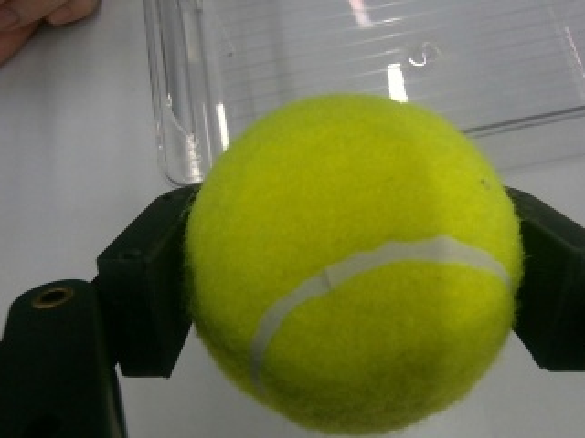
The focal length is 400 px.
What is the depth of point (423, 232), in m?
0.064
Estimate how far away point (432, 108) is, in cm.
22.8
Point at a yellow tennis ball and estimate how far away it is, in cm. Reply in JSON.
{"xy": [353, 249], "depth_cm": 6.3}
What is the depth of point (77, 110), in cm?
24.2
